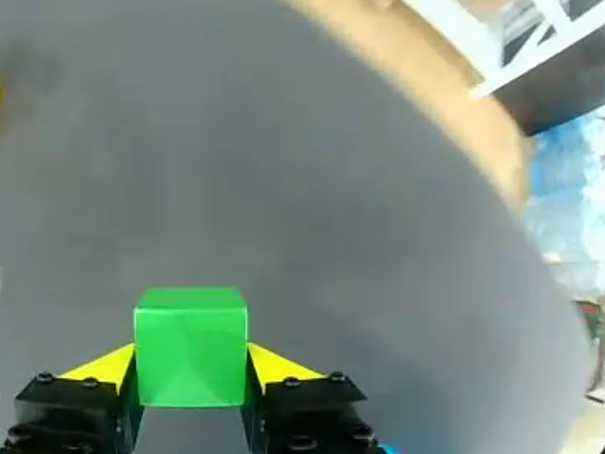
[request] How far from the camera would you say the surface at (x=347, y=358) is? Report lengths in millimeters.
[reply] Estimated at 180 millimeters.
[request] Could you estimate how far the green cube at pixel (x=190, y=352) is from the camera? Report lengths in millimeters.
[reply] It's about 92 millimeters away.
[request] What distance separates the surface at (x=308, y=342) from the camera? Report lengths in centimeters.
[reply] Approximately 17.3 centimeters.
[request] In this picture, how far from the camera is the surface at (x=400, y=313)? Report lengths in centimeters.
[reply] Approximately 19.3 centimeters.
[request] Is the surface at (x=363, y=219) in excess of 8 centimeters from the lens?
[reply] yes
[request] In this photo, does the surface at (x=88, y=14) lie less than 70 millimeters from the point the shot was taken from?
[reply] no
